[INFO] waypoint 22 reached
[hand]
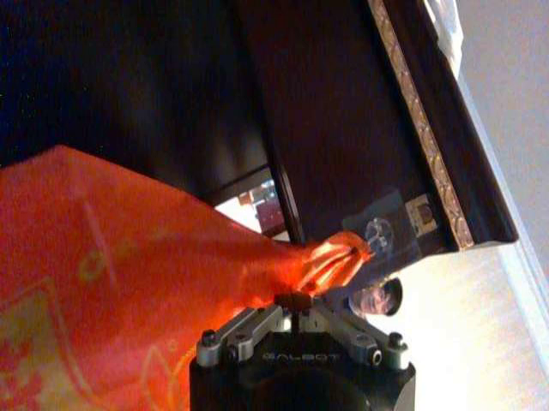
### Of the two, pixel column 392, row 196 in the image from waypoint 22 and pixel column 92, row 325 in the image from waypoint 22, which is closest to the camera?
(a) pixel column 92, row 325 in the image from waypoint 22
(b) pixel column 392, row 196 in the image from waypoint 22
(a)

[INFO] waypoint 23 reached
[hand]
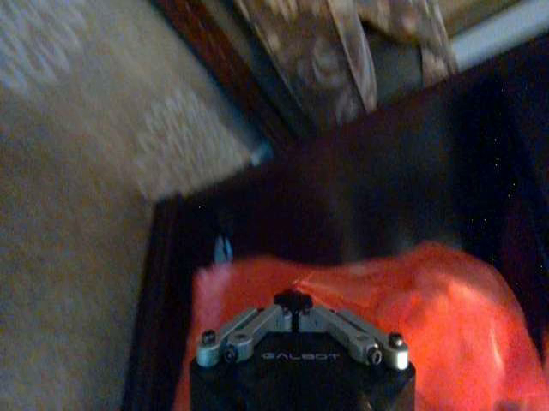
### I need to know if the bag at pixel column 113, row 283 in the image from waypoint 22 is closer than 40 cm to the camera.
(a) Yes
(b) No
(a)

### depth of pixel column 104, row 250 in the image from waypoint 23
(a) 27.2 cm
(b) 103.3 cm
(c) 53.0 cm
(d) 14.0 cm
(c)

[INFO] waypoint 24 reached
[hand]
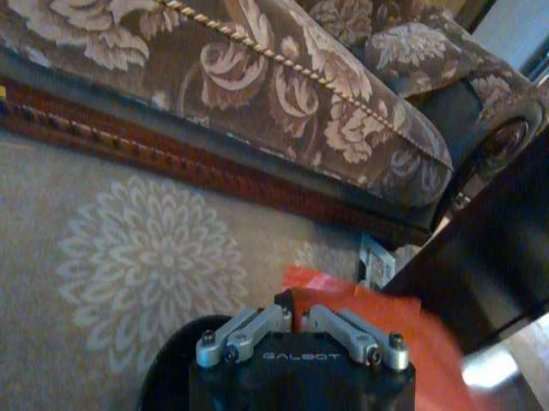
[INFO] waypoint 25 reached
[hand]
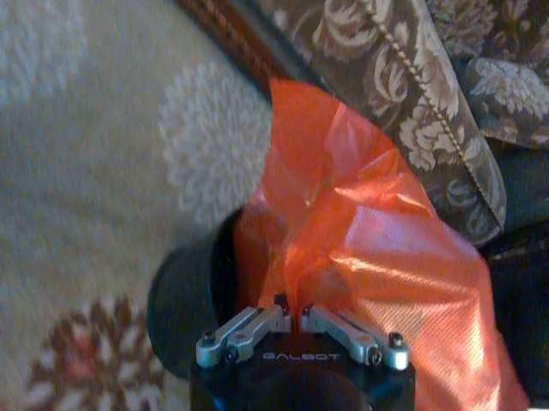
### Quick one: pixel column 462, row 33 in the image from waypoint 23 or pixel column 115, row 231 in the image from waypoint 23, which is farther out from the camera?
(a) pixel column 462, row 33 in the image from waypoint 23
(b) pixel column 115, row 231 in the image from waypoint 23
(a)

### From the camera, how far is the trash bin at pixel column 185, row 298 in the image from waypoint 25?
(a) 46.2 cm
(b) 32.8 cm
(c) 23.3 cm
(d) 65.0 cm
(a)

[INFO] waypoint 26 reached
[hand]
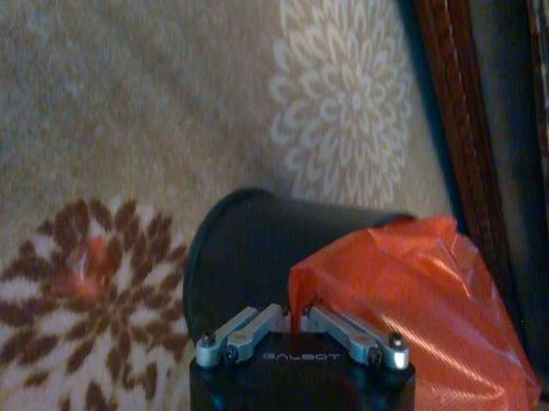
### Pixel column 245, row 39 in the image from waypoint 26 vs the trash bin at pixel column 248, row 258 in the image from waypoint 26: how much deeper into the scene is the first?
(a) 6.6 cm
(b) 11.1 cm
(b)

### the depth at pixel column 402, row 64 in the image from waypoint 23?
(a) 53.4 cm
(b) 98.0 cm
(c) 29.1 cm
(b)

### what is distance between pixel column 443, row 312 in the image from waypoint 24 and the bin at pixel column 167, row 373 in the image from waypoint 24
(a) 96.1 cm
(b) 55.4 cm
(b)

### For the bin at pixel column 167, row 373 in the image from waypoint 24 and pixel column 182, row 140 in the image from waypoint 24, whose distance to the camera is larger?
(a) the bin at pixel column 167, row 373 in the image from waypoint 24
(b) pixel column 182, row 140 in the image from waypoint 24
(b)

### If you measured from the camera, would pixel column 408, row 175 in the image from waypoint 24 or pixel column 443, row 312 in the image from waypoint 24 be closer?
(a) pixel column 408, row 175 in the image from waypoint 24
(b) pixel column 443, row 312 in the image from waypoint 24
(b)

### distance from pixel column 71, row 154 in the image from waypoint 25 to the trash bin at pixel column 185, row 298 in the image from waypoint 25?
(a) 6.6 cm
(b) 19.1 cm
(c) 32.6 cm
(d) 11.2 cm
(c)

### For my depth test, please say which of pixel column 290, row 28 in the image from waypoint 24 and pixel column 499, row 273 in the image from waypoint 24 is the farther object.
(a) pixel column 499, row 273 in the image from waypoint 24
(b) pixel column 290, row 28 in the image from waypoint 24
(b)

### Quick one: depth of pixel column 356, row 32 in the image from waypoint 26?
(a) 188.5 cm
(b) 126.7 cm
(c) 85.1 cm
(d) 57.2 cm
(d)

